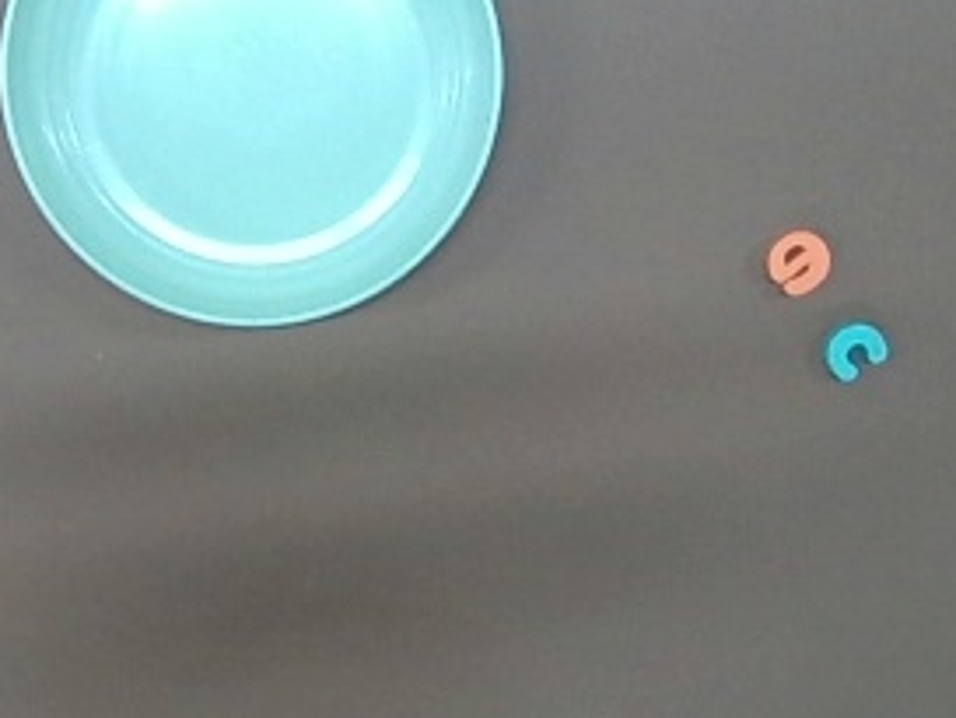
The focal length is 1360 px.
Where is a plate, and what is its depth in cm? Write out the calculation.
Position in the image: (253, 75)
Edge pixels: (1, 71), (499, 71)
Size in pixels = 499 - 1 = 498 px
Physical size: about 19.6 cm
Depth = focal length * physical size / size in pixels = 1360 * 19.6 / 498 = 53.5 cm
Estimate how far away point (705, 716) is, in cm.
60.1
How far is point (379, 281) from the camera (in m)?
0.549
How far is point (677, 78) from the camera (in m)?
0.554
